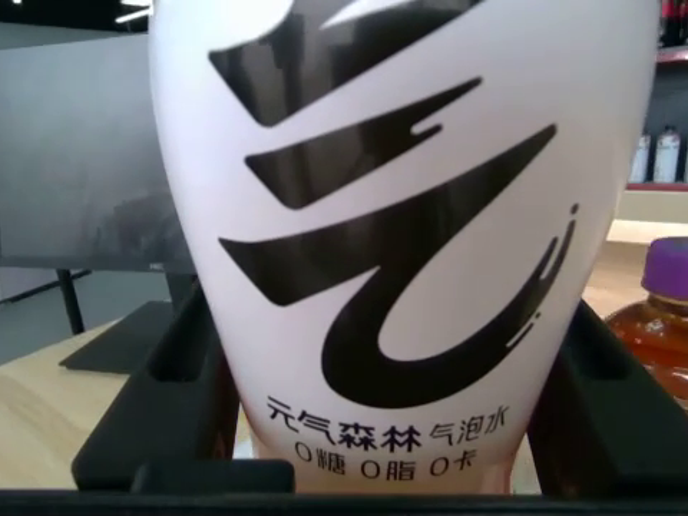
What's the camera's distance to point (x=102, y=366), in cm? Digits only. 56.5
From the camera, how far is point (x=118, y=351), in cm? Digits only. 59.6
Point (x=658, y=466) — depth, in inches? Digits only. 2.6
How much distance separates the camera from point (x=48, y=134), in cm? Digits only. 61.8
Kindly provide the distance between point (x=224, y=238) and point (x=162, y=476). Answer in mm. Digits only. 32
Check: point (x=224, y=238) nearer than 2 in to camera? no
